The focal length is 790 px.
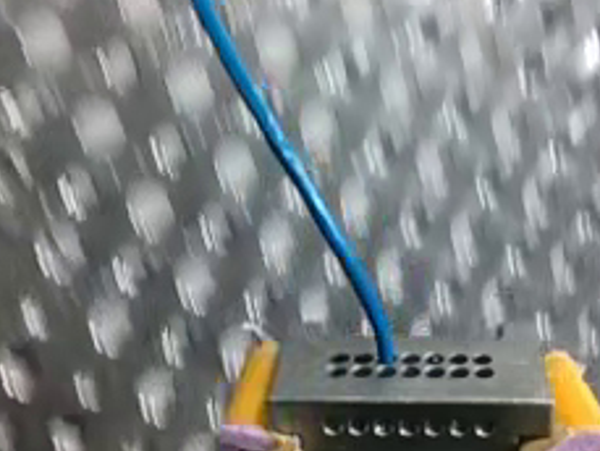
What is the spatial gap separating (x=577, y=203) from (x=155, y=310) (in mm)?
101

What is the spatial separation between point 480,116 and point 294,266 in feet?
0.178

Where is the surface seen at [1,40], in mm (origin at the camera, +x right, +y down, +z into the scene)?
(-56, -35, 160)

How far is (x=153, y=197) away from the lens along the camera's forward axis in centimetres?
17.1

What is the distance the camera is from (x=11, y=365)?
17.3cm

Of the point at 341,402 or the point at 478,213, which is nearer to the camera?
the point at 341,402

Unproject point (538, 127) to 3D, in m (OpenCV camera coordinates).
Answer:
(0.055, -0.023, 0.180)

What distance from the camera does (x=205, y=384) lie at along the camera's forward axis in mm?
181

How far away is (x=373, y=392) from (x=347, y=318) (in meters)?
0.073

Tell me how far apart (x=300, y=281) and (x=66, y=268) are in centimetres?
4.9

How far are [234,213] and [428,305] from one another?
5.1 centimetres

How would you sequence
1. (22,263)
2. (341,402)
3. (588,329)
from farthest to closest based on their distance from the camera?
(588,329)
(22,263)
(341,402)

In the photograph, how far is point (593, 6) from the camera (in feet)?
0.576

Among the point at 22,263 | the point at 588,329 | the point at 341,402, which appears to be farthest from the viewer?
the point at 588,329

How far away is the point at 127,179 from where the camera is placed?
0.169m

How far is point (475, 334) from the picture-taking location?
0.619 feet

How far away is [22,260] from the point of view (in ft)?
0.556

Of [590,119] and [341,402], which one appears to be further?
[590,119]

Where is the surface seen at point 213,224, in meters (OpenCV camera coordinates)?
(-0.018, 0.000, 0.173)

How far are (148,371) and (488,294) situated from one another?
0.081m

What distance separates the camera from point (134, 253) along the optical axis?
17.2 centimetres

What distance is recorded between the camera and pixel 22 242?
0.169 m

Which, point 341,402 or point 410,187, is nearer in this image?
point 341,402
